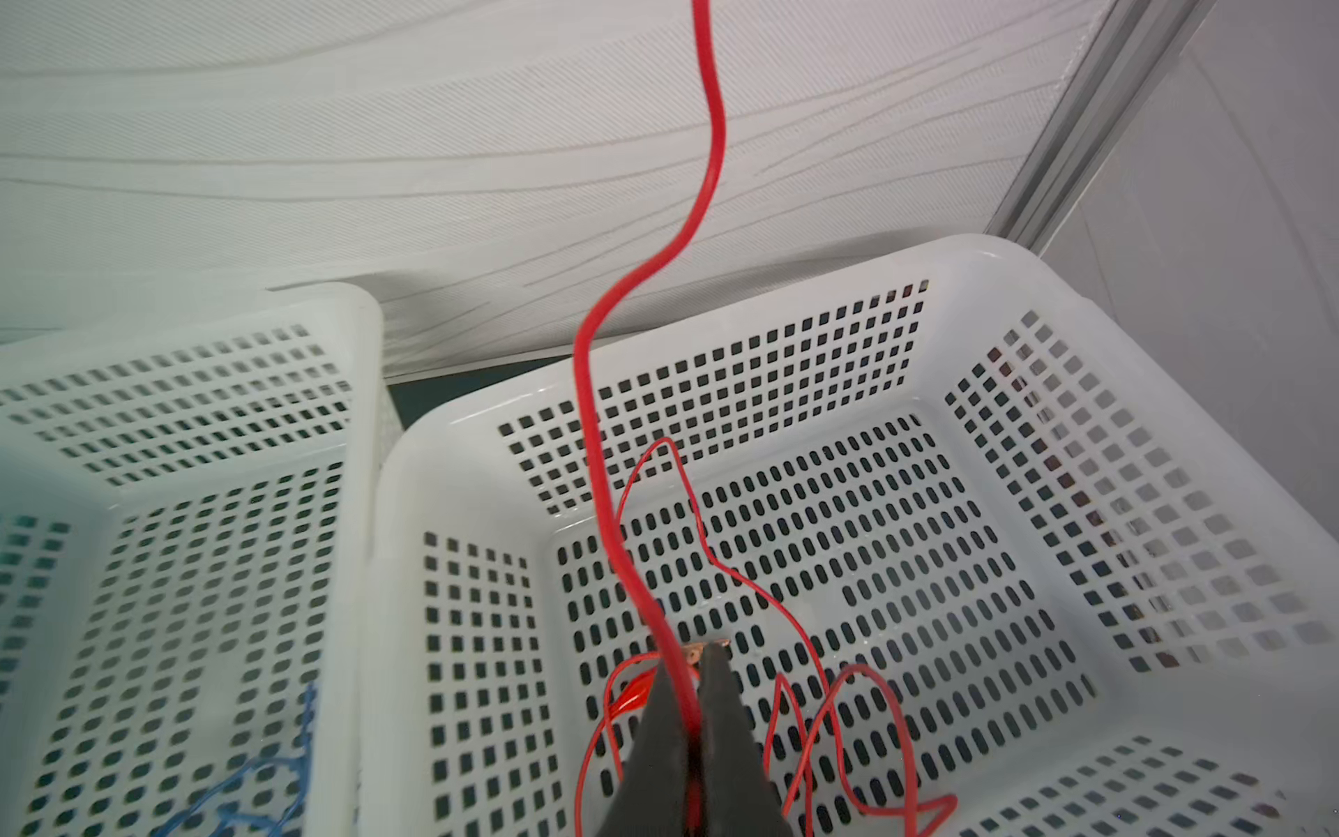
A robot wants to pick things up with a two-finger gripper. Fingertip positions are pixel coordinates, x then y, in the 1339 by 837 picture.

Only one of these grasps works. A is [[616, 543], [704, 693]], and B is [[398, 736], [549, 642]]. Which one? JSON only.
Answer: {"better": "A", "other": "misses"}

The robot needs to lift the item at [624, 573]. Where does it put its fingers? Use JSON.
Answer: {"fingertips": [[600, 642], [693, 560]]}

